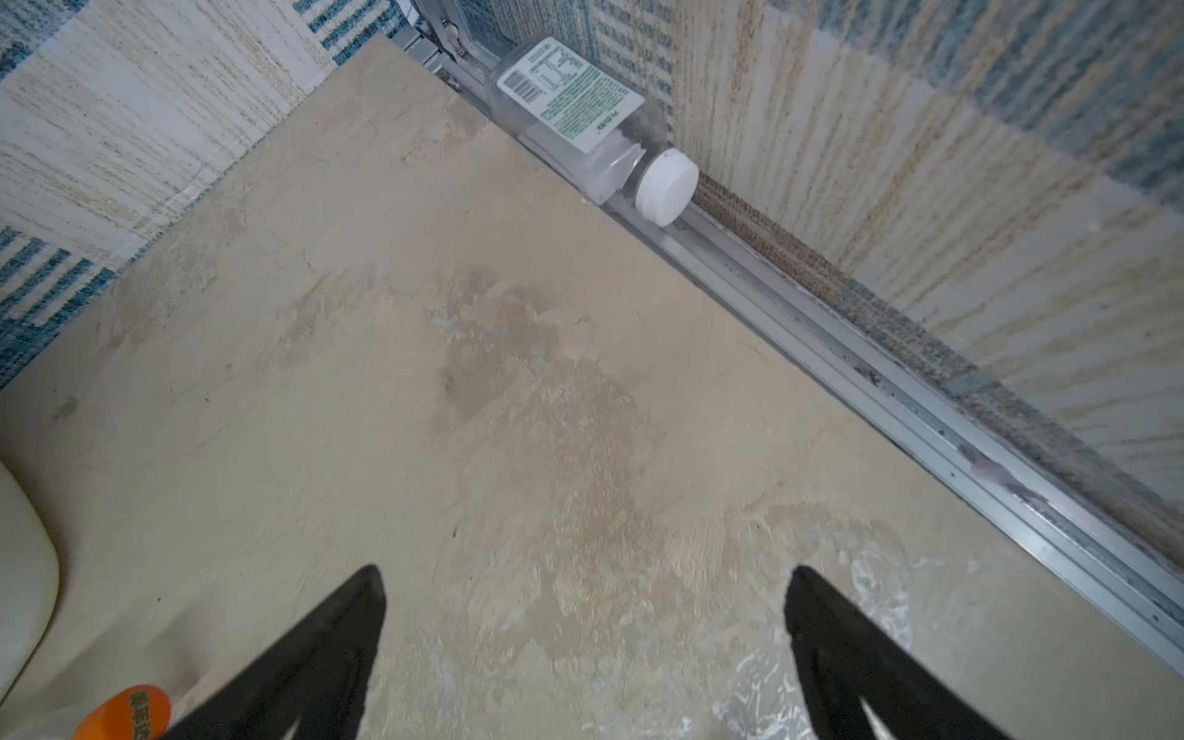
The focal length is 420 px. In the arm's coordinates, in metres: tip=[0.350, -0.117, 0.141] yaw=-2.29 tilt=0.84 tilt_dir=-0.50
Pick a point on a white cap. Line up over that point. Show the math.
White cap: pixel (668, 183)
Where the gripper would land: (638, 562)
Error right in the image ≈ 0.029 m
Error up in the image ≈ 0.190 m
Image right, in the arm's axes = (cos(yaw), sin(yaw)) = (cos(-2.29), sin(-2.29)) = (-0.659, -0.752)
Image up, in the arm's axes = (-sin(yaw), cos(yaw)) = (0.752, -0.659)
Move = error right × image right + error up × image up = 0.029 × (-0.659, -0.752) + 0.190 × (0.752, -0.659) = (0.124, -0.147) m
Goal = tip + move = (0.350, -0.117) + (0.124, -0.147) = (0.474, -0.264) m
Length of the move = √(0.124² + (-0.147)²) = 0.192 m
Lined up to begin with (within 0.02 m)? 0.192 ≥ 0.02, so no
